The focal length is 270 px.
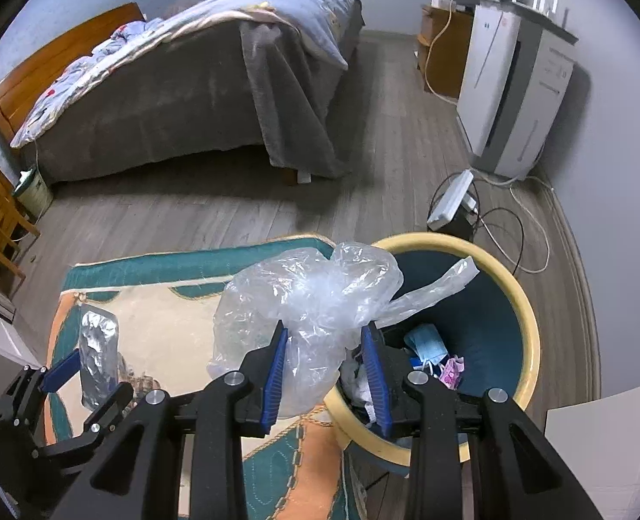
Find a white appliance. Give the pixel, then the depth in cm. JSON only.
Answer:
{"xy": [511, 86], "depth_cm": 47.5}

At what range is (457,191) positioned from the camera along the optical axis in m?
0.605

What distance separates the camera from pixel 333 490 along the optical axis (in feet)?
0.613

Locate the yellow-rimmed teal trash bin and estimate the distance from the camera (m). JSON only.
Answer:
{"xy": [520, 302], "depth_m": 0.245}

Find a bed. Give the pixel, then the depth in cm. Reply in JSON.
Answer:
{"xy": [179, 112], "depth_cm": 56.4}

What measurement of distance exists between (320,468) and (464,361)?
282 millimetres

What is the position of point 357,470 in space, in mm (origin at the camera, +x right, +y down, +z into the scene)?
(65, 381, 368)

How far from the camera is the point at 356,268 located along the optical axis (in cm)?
14.6

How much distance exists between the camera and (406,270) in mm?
322

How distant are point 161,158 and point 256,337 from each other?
0.861 metres

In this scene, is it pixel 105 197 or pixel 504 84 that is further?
pixel 105 197

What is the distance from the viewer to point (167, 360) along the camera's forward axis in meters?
0.274

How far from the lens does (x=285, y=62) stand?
43.5 centimetres

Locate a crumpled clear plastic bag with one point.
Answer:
[313,302]

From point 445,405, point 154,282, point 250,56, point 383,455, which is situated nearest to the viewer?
point 445,405

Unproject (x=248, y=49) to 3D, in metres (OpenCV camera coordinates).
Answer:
(-0.151, -0.438, 0.408)

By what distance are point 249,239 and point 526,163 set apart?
0.927 metres

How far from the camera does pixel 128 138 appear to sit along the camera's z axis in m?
0.653

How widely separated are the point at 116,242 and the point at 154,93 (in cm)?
49.1

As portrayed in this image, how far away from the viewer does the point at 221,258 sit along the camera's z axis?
12.94 inches

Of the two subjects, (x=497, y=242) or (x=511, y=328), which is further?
(x=497, y=242)

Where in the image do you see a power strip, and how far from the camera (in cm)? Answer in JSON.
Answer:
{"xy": [451, 198], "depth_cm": 58.9}
